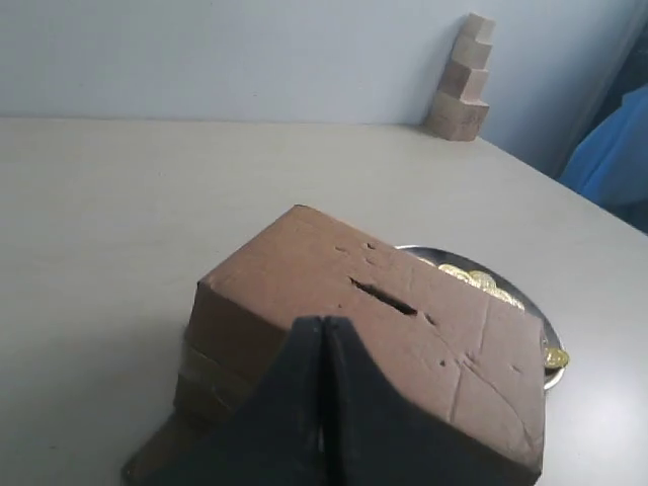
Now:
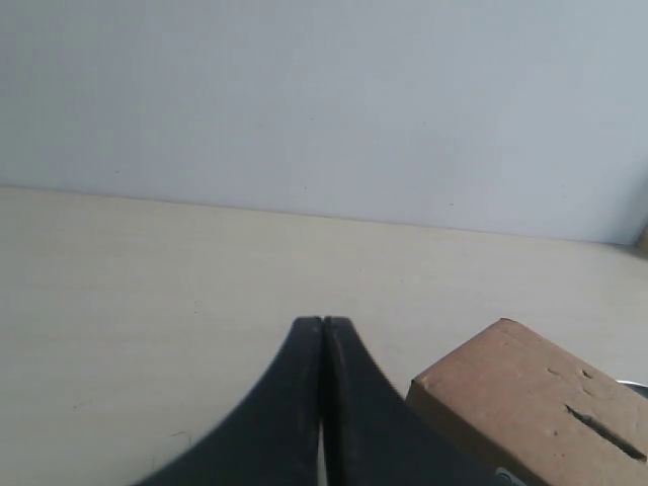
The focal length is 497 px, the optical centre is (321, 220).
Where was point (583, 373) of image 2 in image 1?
[368, 245]
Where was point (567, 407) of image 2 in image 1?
[351, 279]
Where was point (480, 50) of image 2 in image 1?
out of view
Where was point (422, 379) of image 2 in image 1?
[209, 279]
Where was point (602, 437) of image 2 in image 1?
[381, 301]
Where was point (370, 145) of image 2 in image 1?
[154, 29]
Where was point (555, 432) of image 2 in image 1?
[339, 305]
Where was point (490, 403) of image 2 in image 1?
[279, 290]
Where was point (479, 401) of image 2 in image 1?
[267, 290]
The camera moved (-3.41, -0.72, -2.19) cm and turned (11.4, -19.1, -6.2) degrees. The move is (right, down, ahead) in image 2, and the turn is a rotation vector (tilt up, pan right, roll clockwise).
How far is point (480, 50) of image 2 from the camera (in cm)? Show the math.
Same point in image 1: out of view, so can't triangulate
Depth ~ 66.3 cm
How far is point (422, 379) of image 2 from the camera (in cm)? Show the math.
Same point in image 1: (209, 279)
Lens distortion: small
Without the rotation = (209, 279) rotated by (-11.4, 19.1, 6.2) degrees = (364, 378)
Disparity in x = 364 - 422 = -58 px
Pixels from centre = 364 - 321 = 43 px
Depth = (focal length * move right - pixels from centre * move ahead) / disparity = (497 * (-3.41) - 43 * (-2.19)) / (-58) = (-1694.77 - (-94.17)) / (-58) = -1600.6 / (-58) = 27.6 cm
